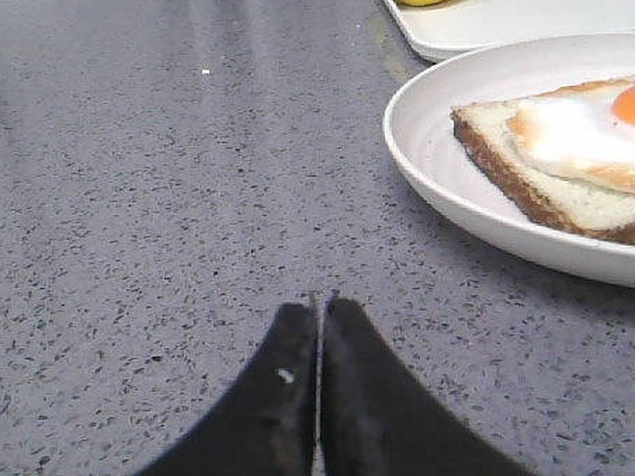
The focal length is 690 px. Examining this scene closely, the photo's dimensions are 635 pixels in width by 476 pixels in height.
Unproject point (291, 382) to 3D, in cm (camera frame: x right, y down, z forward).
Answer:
(-0.3, 1.9, 9.4)

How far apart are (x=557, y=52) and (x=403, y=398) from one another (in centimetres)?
30.0

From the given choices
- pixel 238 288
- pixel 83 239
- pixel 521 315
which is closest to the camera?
pixel 521 315

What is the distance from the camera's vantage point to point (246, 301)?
229mm

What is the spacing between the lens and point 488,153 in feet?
0.885

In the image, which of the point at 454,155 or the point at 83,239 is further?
the point at 454,155

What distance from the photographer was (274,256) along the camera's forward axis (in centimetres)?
25.0

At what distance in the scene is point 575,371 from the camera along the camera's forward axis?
19.2 cm

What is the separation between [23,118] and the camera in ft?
1.278

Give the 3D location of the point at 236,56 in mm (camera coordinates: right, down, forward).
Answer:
(-54, -120, 449)

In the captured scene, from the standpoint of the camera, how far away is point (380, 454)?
73 millimetres

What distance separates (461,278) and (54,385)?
130mm

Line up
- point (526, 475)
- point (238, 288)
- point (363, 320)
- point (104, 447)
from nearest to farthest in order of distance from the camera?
point (526, 475)
point (363, 320)
point (104, 447)
point (238, 288)

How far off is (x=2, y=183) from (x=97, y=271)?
0.341 feet

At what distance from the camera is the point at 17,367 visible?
21.3 cm

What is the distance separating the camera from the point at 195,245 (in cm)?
26.1

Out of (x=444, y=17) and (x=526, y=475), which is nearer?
(x=526, y=475)

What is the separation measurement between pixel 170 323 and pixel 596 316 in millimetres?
131

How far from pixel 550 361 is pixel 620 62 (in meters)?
0.204

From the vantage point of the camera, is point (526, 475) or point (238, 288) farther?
point (238, 288)

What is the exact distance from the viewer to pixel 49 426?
0.631 feet

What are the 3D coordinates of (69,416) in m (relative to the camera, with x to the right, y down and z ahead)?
(-0.068, 0.049, 0.195)

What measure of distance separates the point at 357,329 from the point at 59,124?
31.6 cm
